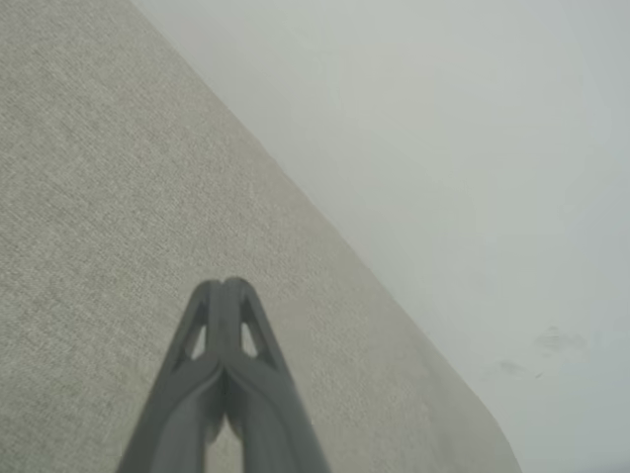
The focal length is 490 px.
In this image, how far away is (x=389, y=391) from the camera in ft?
1.230

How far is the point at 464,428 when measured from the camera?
473 millimetres

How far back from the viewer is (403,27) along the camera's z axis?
0.582 metres

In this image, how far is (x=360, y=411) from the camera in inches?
12.81

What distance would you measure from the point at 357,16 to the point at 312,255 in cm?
33.4

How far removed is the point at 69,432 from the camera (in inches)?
6.38

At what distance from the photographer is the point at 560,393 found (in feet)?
3.138

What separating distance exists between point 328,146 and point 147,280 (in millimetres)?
480

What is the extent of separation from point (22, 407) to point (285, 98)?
54.0 centimetres

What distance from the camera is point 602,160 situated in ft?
2.204

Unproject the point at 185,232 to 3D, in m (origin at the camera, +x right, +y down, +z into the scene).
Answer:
(-0.072, -0.003, 0.265)

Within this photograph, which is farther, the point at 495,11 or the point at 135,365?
the point at 495,11

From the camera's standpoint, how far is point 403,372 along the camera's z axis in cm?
41.4

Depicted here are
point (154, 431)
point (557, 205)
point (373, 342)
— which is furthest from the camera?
point (557, 205)

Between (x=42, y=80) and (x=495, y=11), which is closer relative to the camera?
(x=42, y=80)

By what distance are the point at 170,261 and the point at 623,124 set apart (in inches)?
24.37

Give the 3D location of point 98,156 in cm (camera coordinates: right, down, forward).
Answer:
(-11.1, -4.2, 23.8)

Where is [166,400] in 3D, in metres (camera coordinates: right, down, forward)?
(-0.023, 0.026, 0.072)

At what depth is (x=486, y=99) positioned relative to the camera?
629 millimetres

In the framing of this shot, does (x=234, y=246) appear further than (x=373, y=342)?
No

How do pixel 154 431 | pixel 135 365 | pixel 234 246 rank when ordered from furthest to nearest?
pixel 234 246, pixel 135 365, pixel 154 431

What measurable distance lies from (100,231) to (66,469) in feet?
0.343

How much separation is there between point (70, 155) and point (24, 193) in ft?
0.125
